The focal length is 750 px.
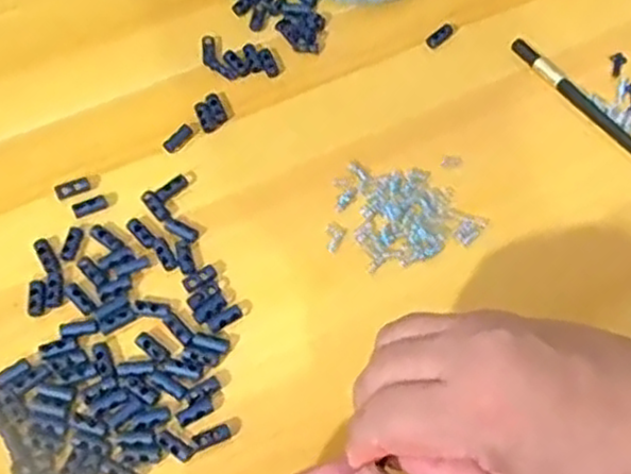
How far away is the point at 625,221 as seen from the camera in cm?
42.0

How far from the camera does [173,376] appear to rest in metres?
0.371

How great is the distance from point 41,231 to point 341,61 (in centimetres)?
20.3

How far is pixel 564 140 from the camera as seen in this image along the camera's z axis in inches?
17.66

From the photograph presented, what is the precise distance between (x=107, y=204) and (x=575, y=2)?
325 millimetres

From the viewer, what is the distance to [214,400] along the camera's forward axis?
1.213 feet

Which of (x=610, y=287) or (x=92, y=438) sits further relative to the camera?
(x=610, y=287)

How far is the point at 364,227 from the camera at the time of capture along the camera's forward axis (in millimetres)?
414

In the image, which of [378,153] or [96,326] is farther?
[378,153]

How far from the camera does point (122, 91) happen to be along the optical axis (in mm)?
456

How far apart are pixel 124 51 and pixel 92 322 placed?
0.588ft

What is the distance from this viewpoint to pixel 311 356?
382 millimetres

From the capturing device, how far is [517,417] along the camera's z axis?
23.1cm

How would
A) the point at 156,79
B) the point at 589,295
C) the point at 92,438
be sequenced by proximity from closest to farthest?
the point at 92,438, the point at 589,295, the point at 156,79

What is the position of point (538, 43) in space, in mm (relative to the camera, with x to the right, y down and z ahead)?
(142, -123, 477)

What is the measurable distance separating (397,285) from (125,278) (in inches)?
5.67

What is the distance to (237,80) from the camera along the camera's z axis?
18.14 inches

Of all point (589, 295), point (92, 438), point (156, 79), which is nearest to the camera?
point (92, 438)

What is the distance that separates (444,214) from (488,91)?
0.094 m

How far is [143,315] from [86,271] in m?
0.041

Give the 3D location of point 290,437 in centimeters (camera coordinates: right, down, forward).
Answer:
(-1.2, 9.8, 36.3)

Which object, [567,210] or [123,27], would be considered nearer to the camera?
[567,210]

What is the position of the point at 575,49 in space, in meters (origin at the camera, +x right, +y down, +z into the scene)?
(0.166, -0.120, 0.478)
